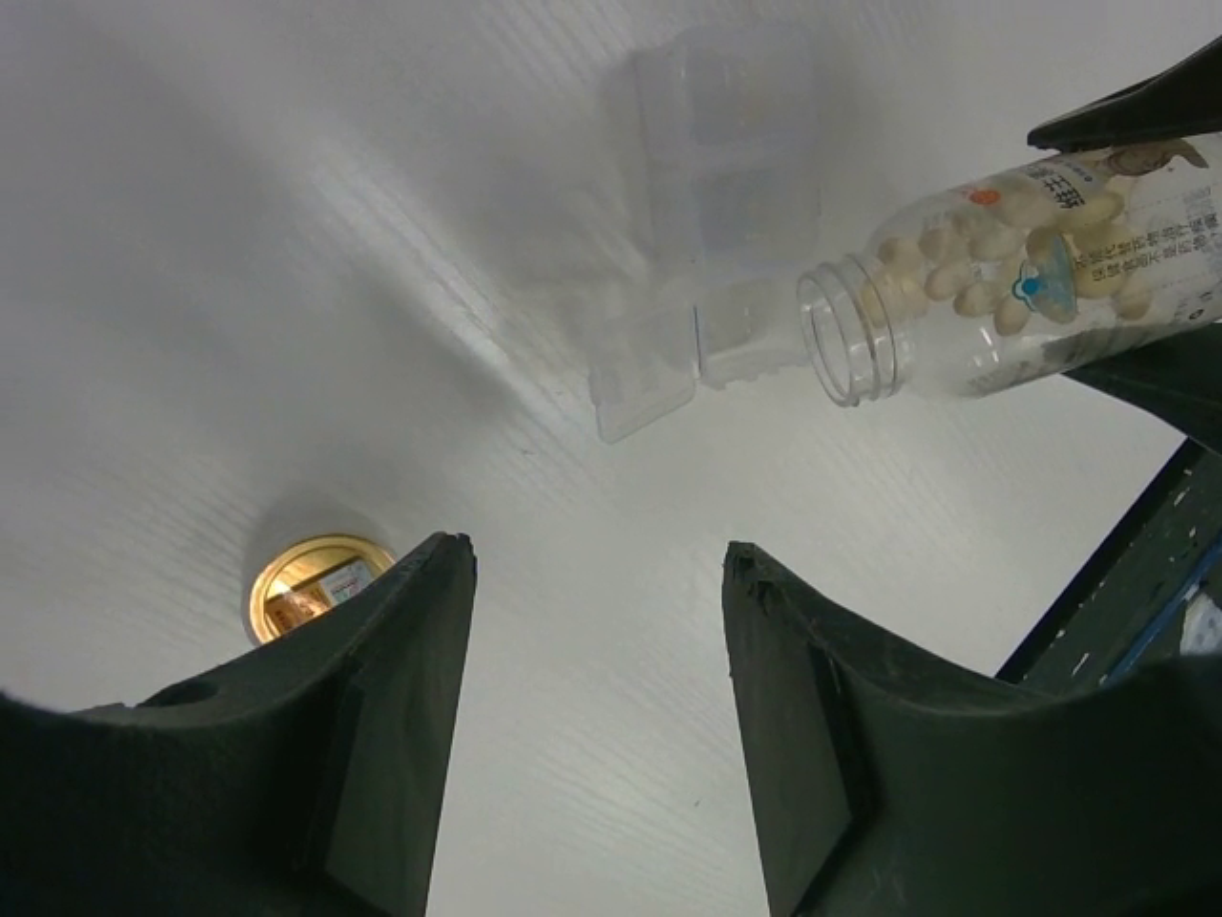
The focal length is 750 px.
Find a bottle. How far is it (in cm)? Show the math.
Position in the image: (1041, 268)
Endpoints: (994, 177), (1055, 372)
Size in pixels = sqrt((1055 - 994)^2 + (372 - 177)^2) = 204 px
Actual size ≈ 4.6 cm
Depth = focal length * actual size / size in pixels = 750 * 4.6 / 204 = 16.9 cm
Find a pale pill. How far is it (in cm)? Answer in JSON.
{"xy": [948, 277], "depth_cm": 16.4}
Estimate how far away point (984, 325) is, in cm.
16.4
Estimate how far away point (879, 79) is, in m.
0.219
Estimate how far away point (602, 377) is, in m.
0.210
